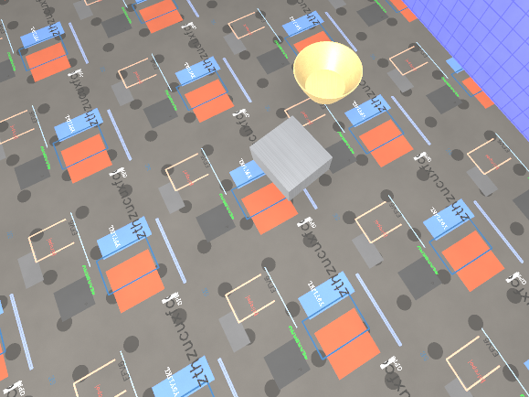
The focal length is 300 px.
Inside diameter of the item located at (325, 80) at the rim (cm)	8
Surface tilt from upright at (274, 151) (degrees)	90
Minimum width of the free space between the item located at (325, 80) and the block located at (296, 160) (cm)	3
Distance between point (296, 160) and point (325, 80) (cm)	14
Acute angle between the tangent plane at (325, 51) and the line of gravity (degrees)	24
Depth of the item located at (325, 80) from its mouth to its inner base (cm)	3
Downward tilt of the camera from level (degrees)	73
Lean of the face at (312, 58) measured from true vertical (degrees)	25
